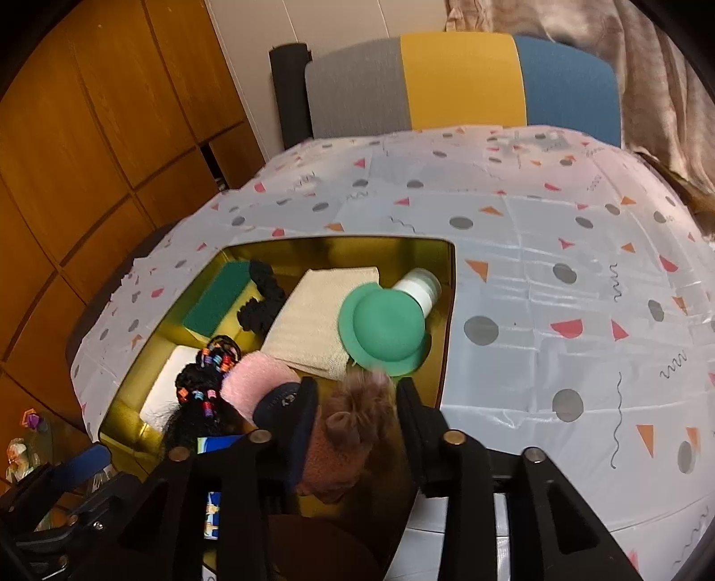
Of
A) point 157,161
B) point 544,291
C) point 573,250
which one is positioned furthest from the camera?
point 157,161

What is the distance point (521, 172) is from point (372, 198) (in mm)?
322

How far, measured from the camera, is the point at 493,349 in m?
0.201

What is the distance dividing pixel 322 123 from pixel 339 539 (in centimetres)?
109.8

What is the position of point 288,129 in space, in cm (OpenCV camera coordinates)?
(-28.4, -77.2, 95.5)

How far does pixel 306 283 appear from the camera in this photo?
259 millimetres

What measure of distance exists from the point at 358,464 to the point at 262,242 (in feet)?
0.813

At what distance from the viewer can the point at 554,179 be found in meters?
0.373

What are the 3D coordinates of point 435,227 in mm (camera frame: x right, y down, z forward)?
(100, -106, 322)

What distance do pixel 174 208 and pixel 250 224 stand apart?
0.729m

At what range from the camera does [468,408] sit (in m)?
0.175

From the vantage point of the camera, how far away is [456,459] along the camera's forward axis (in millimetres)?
66

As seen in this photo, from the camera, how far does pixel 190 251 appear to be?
0.458m

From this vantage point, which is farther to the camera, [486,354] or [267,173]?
[267,173]

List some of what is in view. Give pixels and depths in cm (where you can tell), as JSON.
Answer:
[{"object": "white bottle", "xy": [419, 290], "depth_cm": 20.5}, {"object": "pompom", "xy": [357, 412]}, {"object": "gold tin", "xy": [447, 287]}, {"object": "navy cuff", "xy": [278, 401], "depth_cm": 16.2}, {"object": "patterned tablecloth", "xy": [559, 278], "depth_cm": 23.1}]

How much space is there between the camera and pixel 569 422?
145mm

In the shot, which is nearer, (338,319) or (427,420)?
(427,420)

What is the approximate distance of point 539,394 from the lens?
0.167m
